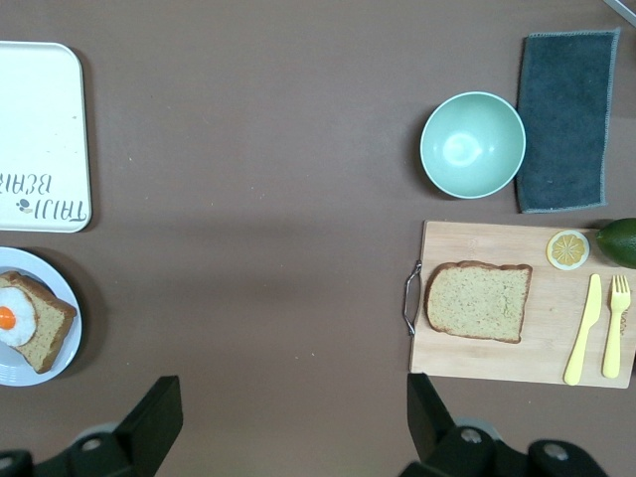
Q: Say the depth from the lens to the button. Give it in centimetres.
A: I don't see a button.
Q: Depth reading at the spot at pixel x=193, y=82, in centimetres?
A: Roughly 53.9 cm.
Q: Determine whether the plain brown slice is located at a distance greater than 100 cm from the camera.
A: no
